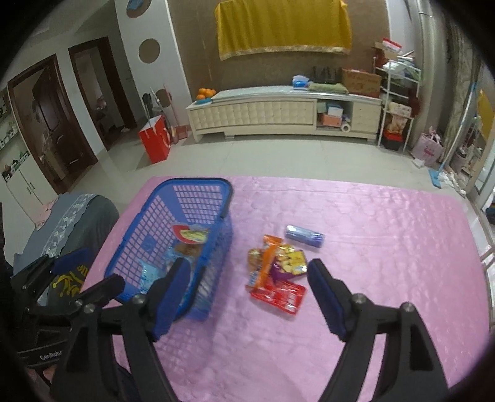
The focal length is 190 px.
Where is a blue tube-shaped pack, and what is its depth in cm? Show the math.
Pixel: (305, 235)
Opposite edges: (285, 229), (323, 242)
Size in pixels = √((323 - 285)² + (242 - 229)²) = 40 px
Physical size ≈ 8.1 cm
Distance = focal length × physical size / size in pixels = 190 × 8.1 / 40 = 38.5 cm
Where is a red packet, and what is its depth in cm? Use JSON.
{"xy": [278, 293], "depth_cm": 30.2}
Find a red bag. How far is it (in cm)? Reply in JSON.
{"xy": [154, 142], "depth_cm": 145.5}
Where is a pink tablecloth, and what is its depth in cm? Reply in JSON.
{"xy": [371, 247], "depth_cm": 33.2}
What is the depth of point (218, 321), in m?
0.283
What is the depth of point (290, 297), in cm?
29.4
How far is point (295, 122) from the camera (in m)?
1.422
